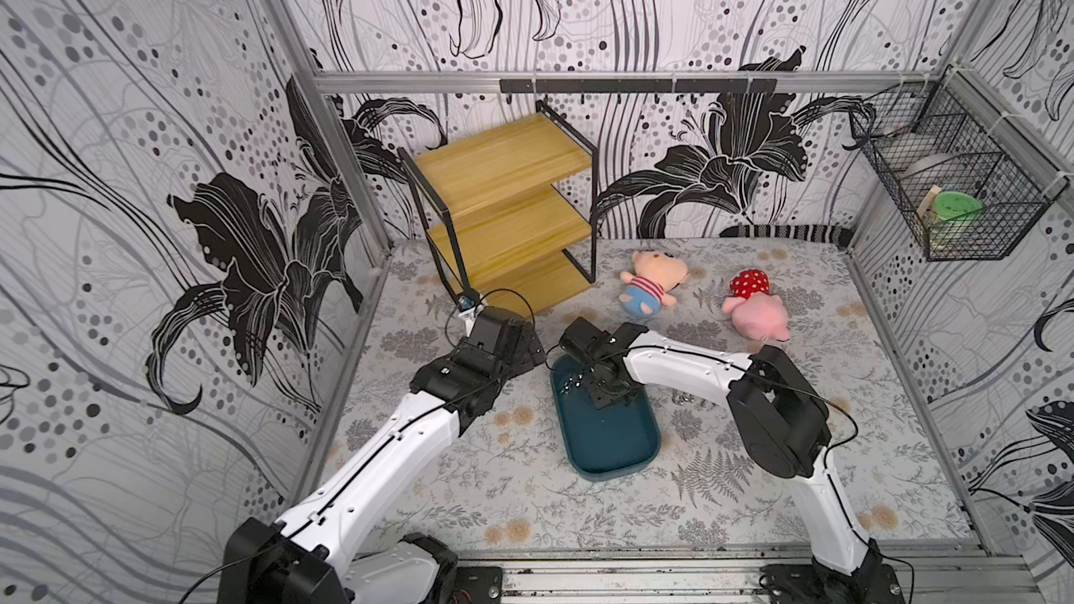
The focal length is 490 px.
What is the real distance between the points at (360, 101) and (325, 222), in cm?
25.8
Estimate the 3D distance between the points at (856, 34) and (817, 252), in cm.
49.8
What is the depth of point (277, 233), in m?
0.86
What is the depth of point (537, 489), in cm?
85.8
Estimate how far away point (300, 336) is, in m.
0.93
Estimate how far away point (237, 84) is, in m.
0.76
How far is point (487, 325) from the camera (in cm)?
60.9
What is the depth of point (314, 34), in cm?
88.0
